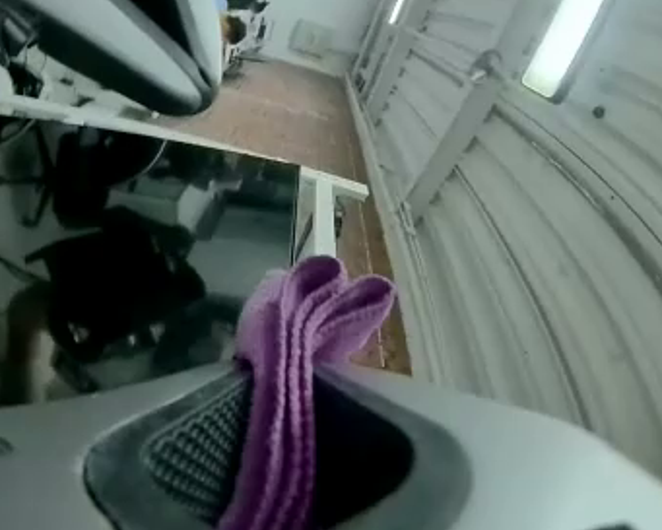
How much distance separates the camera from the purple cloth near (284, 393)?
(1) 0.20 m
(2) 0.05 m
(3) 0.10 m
(3)
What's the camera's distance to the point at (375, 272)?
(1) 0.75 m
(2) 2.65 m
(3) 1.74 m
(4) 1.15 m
(3)
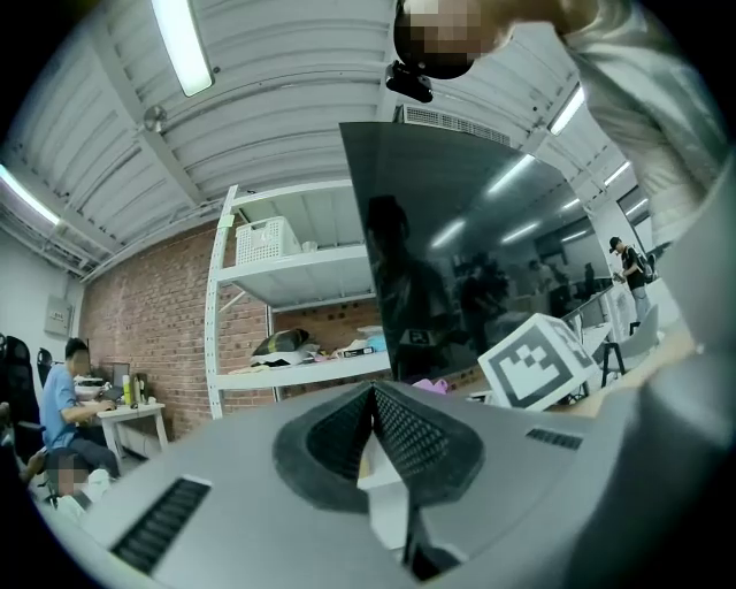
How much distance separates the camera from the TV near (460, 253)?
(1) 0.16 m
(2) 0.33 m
(2)
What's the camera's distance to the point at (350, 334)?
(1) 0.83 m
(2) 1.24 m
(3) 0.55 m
(2)
